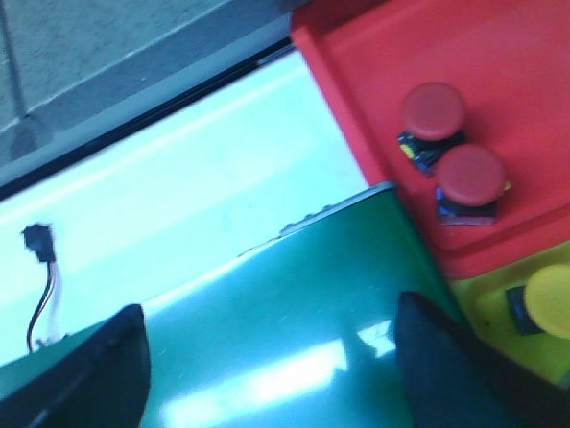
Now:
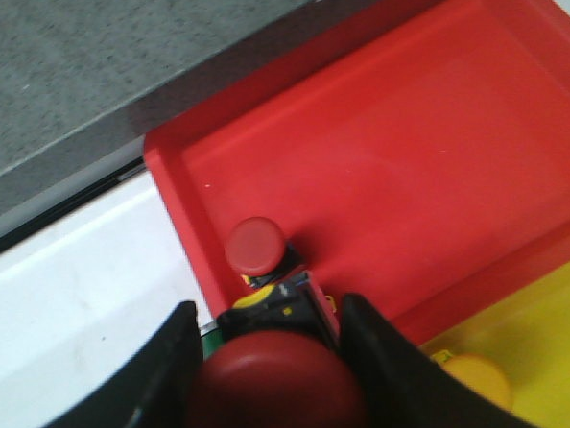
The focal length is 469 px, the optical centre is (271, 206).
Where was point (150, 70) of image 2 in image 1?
out of view
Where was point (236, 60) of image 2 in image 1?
out of view
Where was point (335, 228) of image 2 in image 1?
[499, 113]
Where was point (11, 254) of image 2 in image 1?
[154, 131]
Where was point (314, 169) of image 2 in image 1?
[477, 51]
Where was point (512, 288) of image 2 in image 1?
out of view
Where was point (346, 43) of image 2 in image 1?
out of view
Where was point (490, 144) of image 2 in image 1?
out of view
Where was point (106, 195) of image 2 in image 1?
[248, 77]
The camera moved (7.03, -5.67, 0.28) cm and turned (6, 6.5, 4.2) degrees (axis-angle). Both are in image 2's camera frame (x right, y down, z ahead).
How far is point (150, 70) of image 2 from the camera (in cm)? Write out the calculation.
Match in image 1: out of view, so can't triangulate
Depth by eye ~ 33.0 cm
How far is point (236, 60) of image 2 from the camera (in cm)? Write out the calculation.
Match in image 1: out of view, so can't triangulate
Depth by eye ~ 34.4 cm
